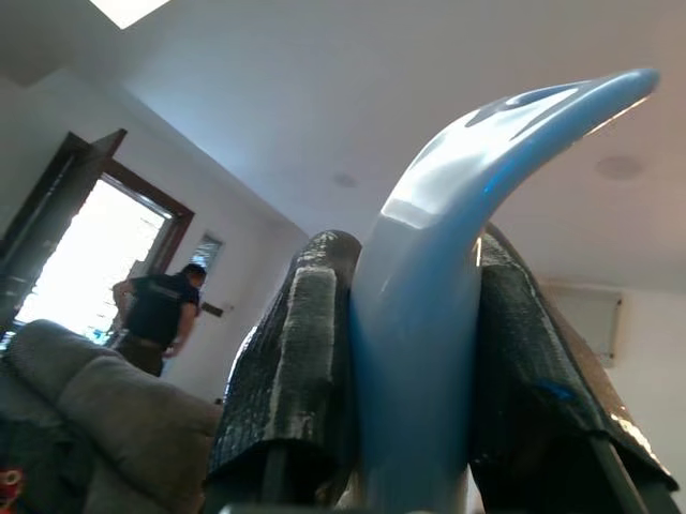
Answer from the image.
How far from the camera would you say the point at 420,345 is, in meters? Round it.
0.06 meters

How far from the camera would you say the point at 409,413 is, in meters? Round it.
0.06 meters

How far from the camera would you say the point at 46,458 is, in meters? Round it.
0.85 meters

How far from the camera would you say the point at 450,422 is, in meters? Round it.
0.06 meters

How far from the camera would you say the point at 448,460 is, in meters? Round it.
0.07 meters

